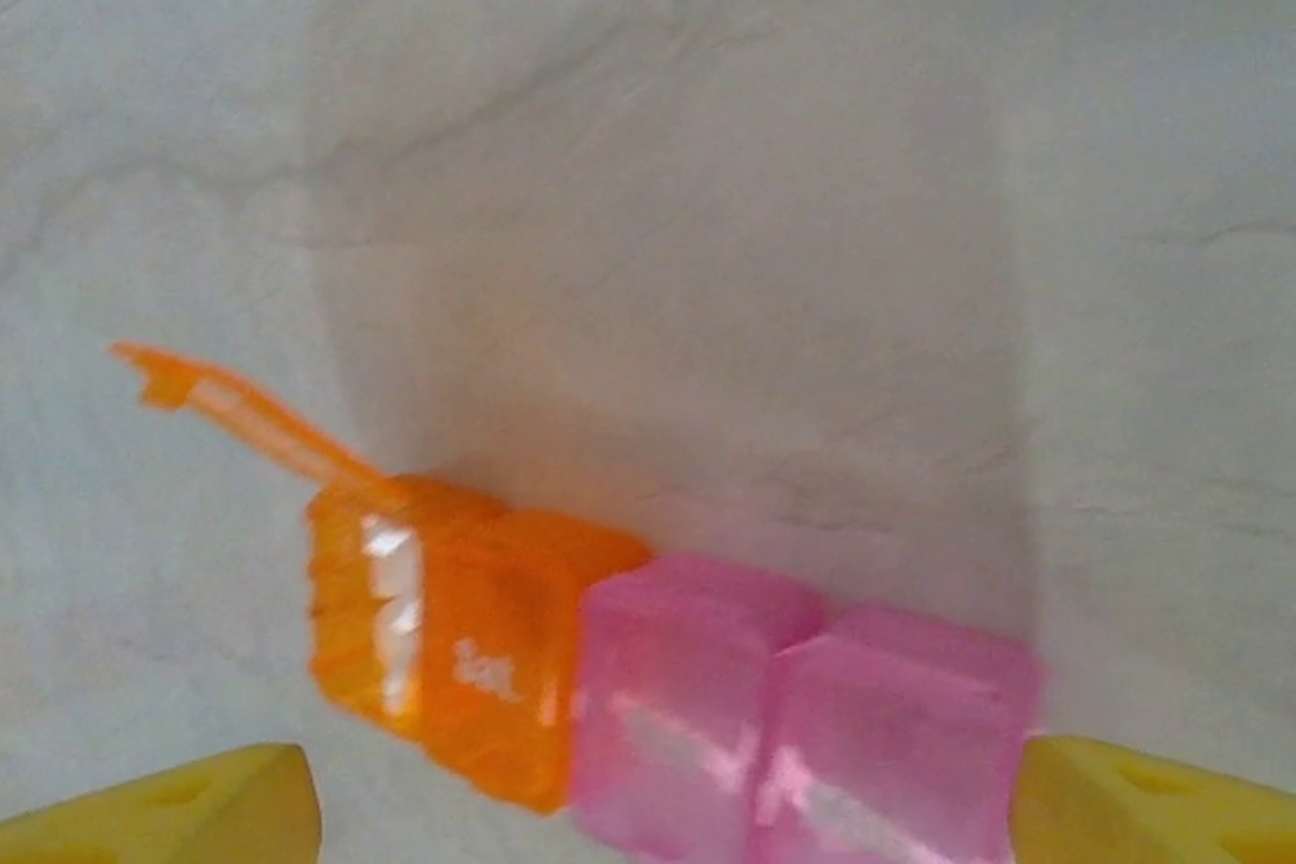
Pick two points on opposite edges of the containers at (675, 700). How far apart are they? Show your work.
Physical size ≈ 4.0 cm
Edge pixels: (627, 851), (720, 564)
Apparent size = √((720 - 627)² + (851 - 564)²) = 302 px
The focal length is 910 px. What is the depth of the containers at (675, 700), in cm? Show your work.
Depth = focal length · physical size / apparent size = 910 · 4.0 / 302 = 12.1 cm
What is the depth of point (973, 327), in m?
0.11
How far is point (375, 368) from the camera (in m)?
0.17
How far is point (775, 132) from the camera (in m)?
0.12
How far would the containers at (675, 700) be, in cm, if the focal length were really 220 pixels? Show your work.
Depth = focal length · physical size / apparent size = 220 · 4.0 / 302 = 2.9 cm
